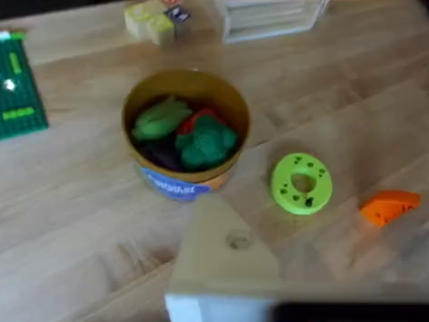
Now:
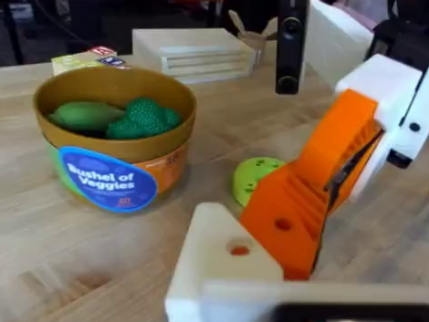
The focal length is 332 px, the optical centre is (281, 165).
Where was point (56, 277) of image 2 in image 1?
[138, 250]
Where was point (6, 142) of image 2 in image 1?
[92, 113]
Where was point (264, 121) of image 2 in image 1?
[312, 100]
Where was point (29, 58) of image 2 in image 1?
out of view
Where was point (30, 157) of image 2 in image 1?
[112, 131]
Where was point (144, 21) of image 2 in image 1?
out of view
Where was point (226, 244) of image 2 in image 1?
on the gripper
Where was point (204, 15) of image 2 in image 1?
out of view
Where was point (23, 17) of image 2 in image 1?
out of view
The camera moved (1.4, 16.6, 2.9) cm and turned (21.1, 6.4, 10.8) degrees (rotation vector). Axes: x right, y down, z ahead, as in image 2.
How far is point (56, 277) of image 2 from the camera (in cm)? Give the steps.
Same point in image 1: (138, 250)
Lens distortion: small
Without the rotation = (138, 250) rotated by (-21.1, -6.4, -10.8) degrees = (92, 452)
Disparity in y = 452 - 277 = 175 px
Pixels from centre = 452 - 165 = 287 px
Depth = (focal length * move down - pixels from centre * move ahead) / disparity = (332 * 16.6 - 287 * 2.9) / 175 = (5511.2 - 832.3) / 175 = 4678.9 / 175 = 26.7 cm
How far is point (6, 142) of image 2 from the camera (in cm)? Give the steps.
Same point in image 1: (92, 113)
Lens distortion: small
Without the rotation = (92, 113) rotated by (-21.1, -6.4, -10.8) degrees = (37, 282)
Disparity in y = 282 - 142 = 140 px
Pixels from centre = 282 - 165 = 117 px
Depth = (focal length * move down - pixels from centre * move ahead) / disparity = (332 * 16.6 - 117 * 2.9) / 140 = (5511.2 - 339.3) / 140 = 5171.9 / 140 = 36.9 cm
